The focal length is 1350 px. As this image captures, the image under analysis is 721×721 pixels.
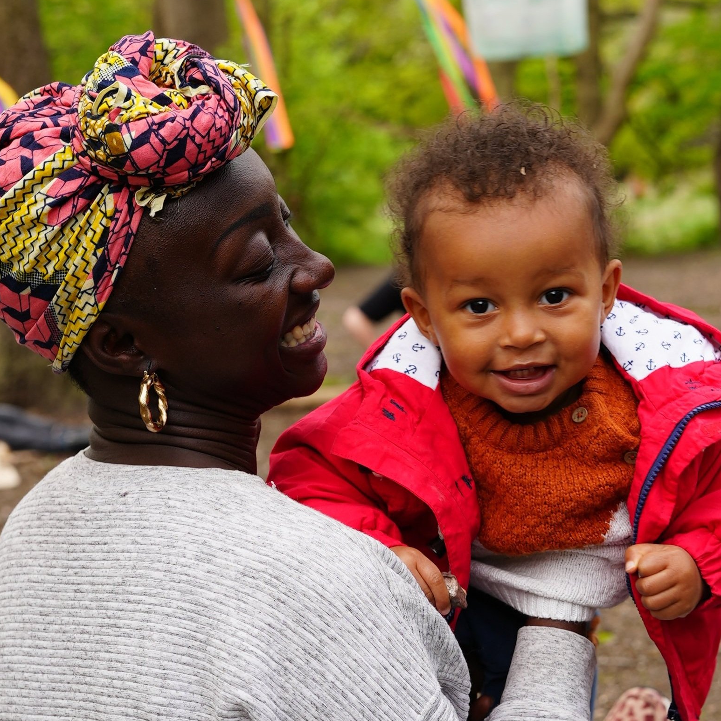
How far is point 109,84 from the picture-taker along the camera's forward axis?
1381 mm

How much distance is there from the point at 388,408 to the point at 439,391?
0.09 meters

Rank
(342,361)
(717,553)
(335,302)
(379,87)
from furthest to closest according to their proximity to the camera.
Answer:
(379,87)
(335,302)
(342,361)
(717,553)

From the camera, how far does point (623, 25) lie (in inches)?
898

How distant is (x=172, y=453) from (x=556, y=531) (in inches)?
22.8

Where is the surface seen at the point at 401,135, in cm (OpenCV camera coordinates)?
(58, -311, 1903)

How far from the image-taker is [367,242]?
20.8 metres

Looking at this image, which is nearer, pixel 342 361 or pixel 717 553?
pixel 717 553

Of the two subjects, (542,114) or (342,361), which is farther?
(342,361)

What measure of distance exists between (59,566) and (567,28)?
29.2ft

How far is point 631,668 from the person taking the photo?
3969 millimetres

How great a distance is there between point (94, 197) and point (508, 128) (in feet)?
2.07

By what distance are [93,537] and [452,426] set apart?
23.5 inches

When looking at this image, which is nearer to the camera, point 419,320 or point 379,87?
point 419,320

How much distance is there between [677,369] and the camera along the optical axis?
1.78m

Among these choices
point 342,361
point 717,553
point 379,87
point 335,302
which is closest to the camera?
point 717,553

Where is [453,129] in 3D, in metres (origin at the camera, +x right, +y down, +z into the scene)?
(0.13, -0.31, 1.85)

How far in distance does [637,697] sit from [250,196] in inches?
64.8

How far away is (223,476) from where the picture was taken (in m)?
1.39

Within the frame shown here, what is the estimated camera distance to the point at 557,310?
173cm

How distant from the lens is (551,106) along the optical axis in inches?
77.8

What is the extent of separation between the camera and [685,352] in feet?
5.95

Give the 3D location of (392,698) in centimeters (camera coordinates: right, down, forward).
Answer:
(3, 32, 124)
